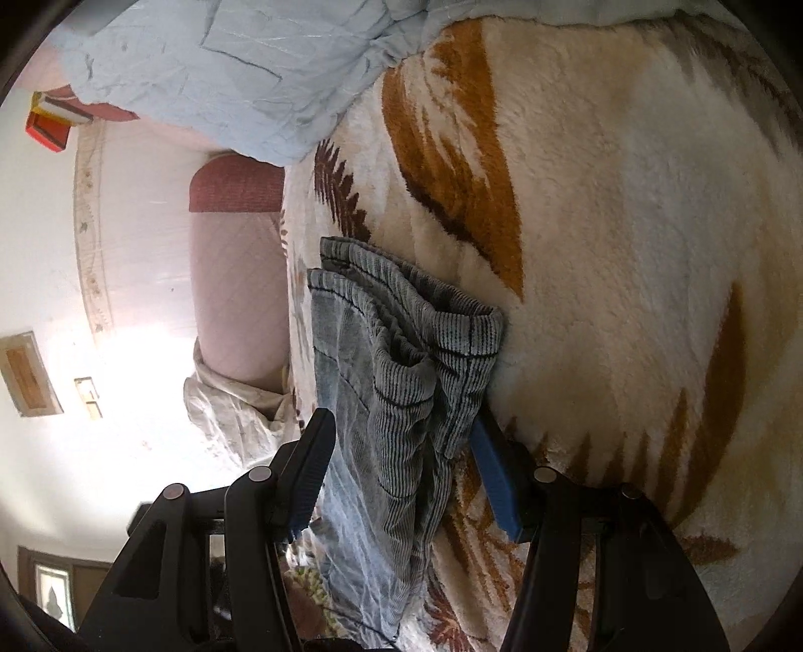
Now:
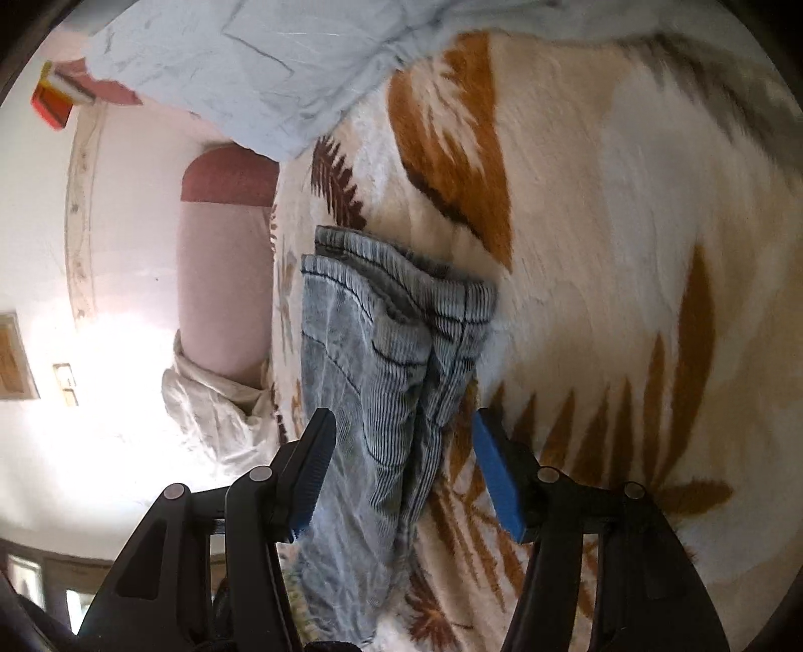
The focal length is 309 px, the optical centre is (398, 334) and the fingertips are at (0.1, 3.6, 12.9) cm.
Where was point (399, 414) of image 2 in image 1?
[405, 452]
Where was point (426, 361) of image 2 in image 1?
[431, 395]
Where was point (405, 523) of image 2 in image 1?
[420, 543]
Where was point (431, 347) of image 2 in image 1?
[436, 381]
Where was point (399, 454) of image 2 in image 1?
[408, 487]
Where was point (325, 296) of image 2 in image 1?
[334, 311]
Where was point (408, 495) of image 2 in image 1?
[421, 520]
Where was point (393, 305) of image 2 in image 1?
[399, 330]
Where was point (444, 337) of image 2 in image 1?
[449, 372]
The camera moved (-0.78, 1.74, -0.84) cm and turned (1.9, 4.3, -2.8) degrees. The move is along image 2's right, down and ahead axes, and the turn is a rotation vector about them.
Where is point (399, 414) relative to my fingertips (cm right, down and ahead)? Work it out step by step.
Match in image 1: (405, 452)
Lens distortion: too large to triangulate
Depth: about 12.4 cm
Right of the camera = (x - centre x) * depth / focal length = (399 - 398) * 12.4 / 309 = 0.0 cm
Down from the camera = (y - centre y) * depth / focal length = (414 - 334) * 12.4 / 309 = 3.2 cm
From the fingertips = (right, down, depth) - fingertips = (0.0, 3.2, 12.4) - (0.1, 3.6, 12.9) = (-0.1, -0.4, -0.5) cm
Between the fingers? yes
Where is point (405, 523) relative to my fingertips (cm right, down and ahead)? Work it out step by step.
Match in image 1: (420, 543)
Lens distortion: too large to triangulate
Depth: about 15.3 cm
Right of the camera: about 0.4 cm
Down from the camera: about 10.8 cm
From the fingertips = (right, down, depth) - fingertips = (0.4, 10.8, 15.3) - (0.1, 3.6, 12.9) = (0.3, 7.2, 2.4) cm
Between the fingers? no
